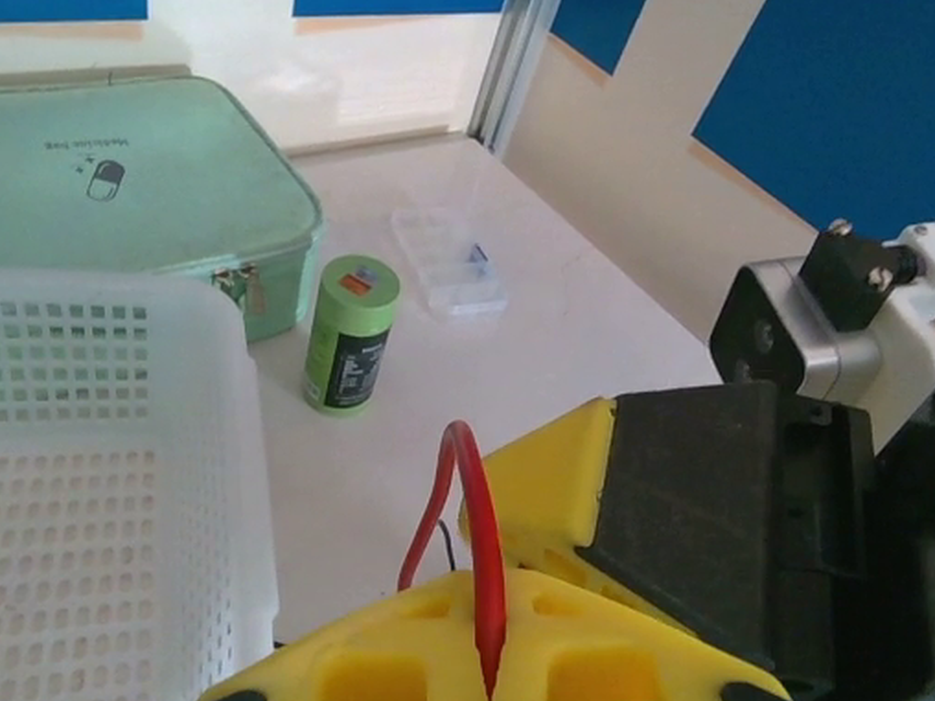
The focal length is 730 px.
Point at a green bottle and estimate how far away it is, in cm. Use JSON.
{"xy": [359, 286], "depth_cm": 44.2}
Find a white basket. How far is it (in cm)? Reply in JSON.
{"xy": [85, 567], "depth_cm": 37.7}
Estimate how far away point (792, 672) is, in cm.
12.1
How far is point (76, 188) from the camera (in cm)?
45.9
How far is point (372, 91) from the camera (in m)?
0.742
